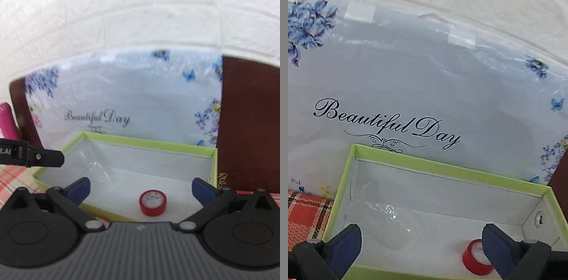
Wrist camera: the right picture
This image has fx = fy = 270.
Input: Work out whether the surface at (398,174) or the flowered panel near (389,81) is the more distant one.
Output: The surface at (398,174).
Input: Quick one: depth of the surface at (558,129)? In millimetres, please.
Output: About 318 millimetres.
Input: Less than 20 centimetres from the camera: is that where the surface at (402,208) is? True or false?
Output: False.
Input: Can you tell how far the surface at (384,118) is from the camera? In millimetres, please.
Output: About 299 millimetres.
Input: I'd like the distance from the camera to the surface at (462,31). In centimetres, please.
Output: About 26.4 centimetres.
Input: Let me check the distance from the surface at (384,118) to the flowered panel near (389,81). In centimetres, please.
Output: About 4.4 centimetres.
